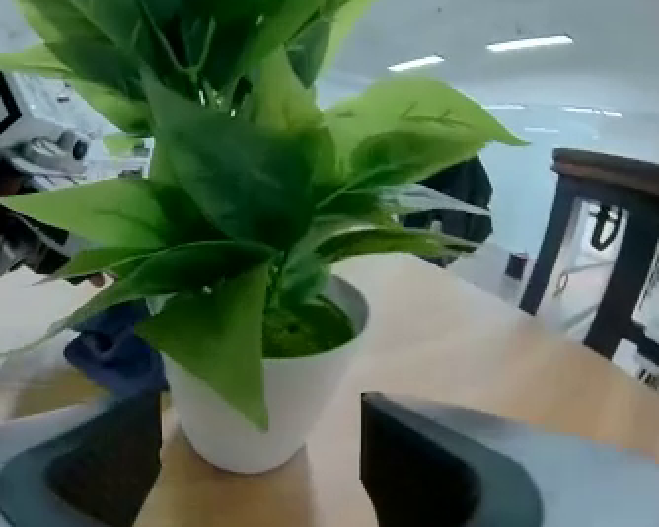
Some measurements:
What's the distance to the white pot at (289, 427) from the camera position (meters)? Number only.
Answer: 0.153
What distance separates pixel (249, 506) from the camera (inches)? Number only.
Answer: 5.7
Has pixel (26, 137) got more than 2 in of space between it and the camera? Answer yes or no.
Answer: yes
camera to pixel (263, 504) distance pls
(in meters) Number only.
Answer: 0.148
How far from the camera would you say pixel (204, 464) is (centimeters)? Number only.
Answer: 16.2
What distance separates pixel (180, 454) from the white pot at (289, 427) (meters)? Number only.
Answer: 0.084
